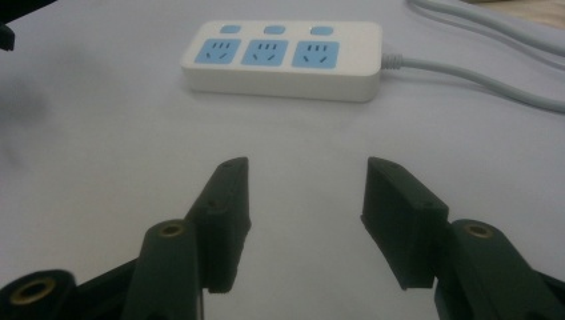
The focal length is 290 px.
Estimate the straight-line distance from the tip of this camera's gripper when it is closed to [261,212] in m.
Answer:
0.090

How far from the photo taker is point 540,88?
0.746 feet

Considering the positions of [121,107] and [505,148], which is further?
[121,107]

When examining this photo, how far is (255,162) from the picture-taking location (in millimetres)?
218

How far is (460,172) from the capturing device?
0.195 m

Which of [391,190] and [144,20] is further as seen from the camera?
[144,20]

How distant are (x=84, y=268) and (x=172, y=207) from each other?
0.065 m

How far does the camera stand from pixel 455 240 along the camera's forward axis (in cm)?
6.6

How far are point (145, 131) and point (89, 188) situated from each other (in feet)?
0.203

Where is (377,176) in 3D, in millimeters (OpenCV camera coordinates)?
(30, 5, 90)

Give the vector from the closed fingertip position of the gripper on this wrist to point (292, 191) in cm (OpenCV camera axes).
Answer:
(-0.2, 1.5, 8.9)

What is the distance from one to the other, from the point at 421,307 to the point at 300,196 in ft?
0.307

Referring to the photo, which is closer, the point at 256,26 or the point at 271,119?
the point at 271,119

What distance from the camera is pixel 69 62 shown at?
31.9 centimetres

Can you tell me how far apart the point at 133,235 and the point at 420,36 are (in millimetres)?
302

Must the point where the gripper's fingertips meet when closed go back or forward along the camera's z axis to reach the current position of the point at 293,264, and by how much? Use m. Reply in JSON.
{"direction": "forward", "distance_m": 0.062}

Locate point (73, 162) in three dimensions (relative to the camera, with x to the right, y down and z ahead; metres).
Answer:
(-0.172, 0.002, 0.237)

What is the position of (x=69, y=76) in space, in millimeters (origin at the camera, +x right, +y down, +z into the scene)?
(-224, -88, 303)

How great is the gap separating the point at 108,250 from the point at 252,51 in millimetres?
184

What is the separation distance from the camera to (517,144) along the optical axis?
7.97 inches

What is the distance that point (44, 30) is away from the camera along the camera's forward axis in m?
0.362

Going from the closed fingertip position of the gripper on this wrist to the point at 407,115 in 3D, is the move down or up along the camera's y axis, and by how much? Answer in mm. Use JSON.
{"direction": "up", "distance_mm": 41}

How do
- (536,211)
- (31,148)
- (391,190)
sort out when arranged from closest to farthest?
(391,190) < (536,211) < (31,148)

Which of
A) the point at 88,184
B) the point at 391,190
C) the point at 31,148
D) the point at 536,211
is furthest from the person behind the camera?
the point at 31,148

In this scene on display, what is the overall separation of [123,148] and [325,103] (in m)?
0.173

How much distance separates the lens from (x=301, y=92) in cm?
23.9

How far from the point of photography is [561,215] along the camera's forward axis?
0.568ft
